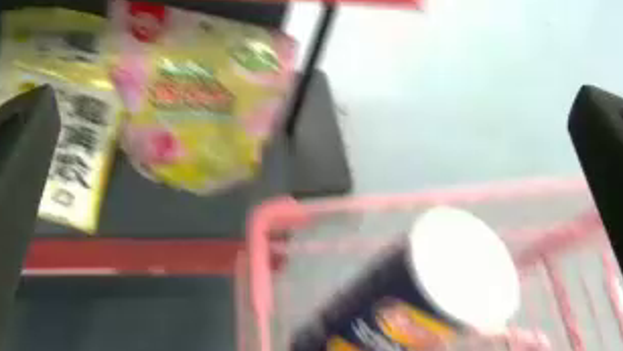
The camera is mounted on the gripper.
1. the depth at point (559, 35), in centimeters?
182.7 centimeters.
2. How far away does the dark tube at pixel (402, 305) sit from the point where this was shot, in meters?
0.401 meters.
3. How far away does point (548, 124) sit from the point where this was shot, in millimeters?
1667 millimeters.
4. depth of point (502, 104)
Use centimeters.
166.1 centimeters.
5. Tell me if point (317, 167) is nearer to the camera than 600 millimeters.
Nope.
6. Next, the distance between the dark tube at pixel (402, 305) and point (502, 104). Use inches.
53.0 inches.
